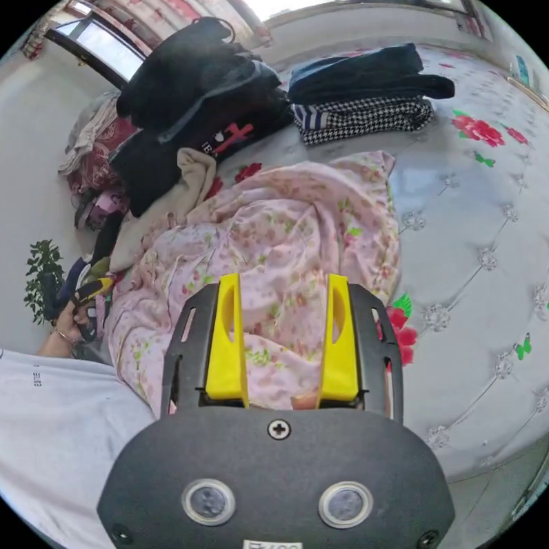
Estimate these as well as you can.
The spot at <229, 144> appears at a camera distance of 0.57 meters.
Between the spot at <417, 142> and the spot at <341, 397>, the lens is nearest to the spot at <341, 397>.
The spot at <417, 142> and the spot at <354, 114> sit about 0.16 meters from each other.
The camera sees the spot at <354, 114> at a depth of 0.34 meters.
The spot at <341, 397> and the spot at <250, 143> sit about 0.73 meters from each other.
